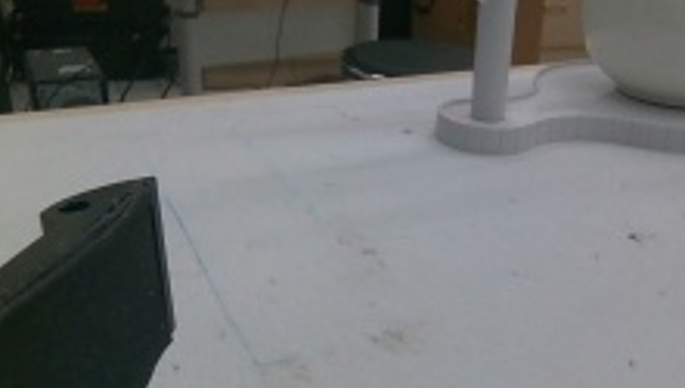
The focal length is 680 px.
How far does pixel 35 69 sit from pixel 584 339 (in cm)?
169.4

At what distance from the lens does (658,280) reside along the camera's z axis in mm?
249

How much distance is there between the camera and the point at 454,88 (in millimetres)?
484

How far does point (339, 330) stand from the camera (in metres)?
0.224

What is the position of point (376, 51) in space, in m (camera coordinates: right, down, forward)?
(0.076, -0.302, 1.418)

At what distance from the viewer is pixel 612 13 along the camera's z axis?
0.394 meters

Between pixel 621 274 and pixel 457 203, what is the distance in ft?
0.276

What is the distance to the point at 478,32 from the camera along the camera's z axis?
14.29 inches

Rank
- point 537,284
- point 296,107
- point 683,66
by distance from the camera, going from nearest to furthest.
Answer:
point 537,284 < point 683,66 < point 296,107

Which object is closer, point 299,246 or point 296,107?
point 299,246

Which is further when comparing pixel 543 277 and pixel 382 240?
pixel 382 240

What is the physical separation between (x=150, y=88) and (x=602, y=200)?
2.492 m

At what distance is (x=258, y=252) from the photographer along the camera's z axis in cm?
27.0

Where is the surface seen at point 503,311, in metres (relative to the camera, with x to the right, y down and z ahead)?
(0.057, 0.041, 0.232)

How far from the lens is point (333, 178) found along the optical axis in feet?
1.099

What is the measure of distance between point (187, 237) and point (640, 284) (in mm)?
179

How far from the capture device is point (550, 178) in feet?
1.106

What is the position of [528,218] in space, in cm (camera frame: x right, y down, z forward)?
(8.4, 1.1, 29.6)

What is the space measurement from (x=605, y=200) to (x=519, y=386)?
14.9cm

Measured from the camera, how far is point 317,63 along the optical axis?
7.156 ft

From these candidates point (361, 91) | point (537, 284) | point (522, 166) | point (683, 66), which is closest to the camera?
point (537, 284)

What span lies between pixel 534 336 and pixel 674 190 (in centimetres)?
15.7

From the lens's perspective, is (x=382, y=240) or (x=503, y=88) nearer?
(x=382, y=240)
